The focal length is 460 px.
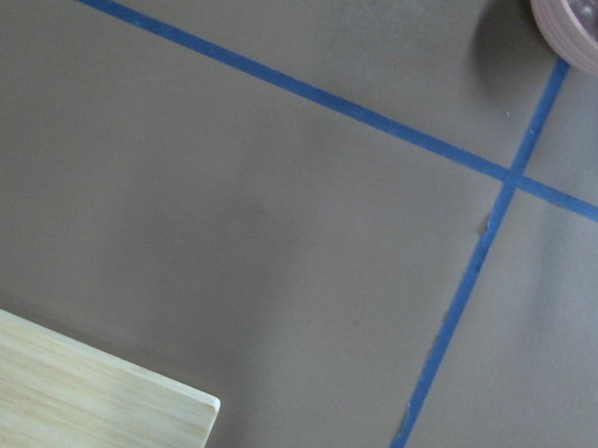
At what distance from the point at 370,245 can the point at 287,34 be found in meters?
0.16

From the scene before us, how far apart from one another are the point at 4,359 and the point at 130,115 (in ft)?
0.62

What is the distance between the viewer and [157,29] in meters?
0.33

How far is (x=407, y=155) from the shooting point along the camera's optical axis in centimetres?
33.1

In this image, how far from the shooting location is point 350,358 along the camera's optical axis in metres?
0.33

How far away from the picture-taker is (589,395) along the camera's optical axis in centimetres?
33.5

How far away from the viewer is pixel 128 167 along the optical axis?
0.33 m

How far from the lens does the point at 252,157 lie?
1.081 ft

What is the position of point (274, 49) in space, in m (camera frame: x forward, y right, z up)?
(0.329, -0.017, 0.125)

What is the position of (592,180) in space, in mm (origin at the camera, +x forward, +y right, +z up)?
(333, 214, 32)

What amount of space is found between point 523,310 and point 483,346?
0.130ft

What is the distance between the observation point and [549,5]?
302 mm

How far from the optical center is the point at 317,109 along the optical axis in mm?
330

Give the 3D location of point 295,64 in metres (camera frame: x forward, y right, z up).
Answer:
(0.329, -0.002, 0.115)

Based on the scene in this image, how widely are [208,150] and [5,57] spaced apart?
159 millimetres

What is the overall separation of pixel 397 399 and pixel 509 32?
278 mm

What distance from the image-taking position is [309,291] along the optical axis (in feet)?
1.09

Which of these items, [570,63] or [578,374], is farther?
[578,374]

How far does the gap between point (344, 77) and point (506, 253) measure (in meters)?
0.17
